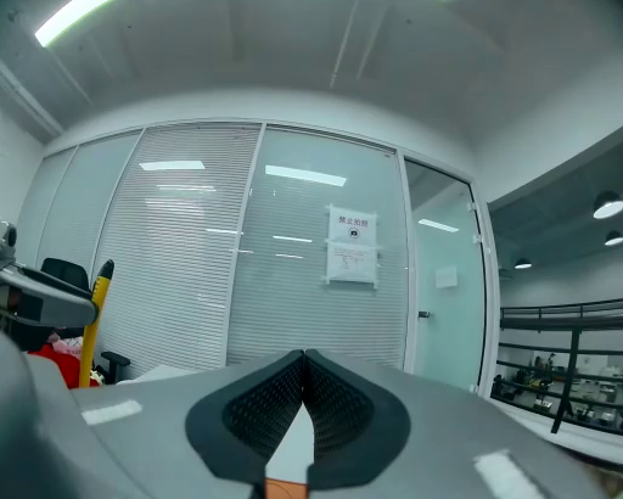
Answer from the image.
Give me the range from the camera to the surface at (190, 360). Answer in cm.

79.8

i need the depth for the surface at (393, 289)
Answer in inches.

42.1

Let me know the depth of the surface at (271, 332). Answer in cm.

91.1

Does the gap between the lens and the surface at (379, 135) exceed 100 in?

no

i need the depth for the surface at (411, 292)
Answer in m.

1.071

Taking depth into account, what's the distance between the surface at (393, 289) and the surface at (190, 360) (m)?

1.264

